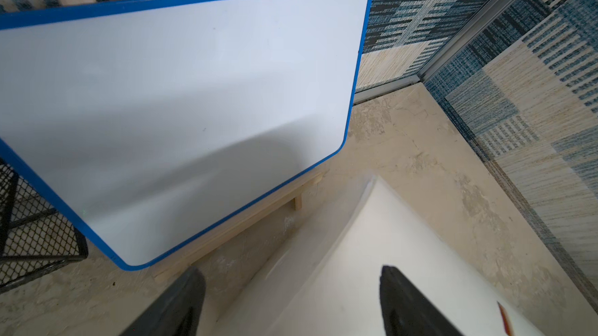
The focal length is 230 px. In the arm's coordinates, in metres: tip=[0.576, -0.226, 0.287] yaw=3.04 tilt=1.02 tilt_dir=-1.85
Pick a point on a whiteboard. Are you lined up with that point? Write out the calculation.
Whiteboard: at (157, 107)
Spot straight below the gripper: (244, 288)
Offset right in the picture: about -0.084 m
Offset up in the picture: about 0.092 m
Picture right, in the arm's axes = (cos(yaw), sin(yaw)) = (cos(3.04), sin(3.04)) = (-0.995, 0.101)
Picture up, in the arm's axes = (-sin(yaw), cos(yaw)) = (-0.101, -0.995)
Move = offset right * picture right + offset up * picture up = -0.084 * (-0.995, 0.101) + 0.092 * (-0.101, -0.995) = (0.074, -0.100) m
Target = tip + move = (0.576, -0.226) + (0.074, -0.100) = (0.650, -0.326) m
Length of the move = sqrt(0.074^2 + (-0.100)^2) = 0.124 m
Lined up (within 0.02 m)? 0.124 >= 0.02, so no
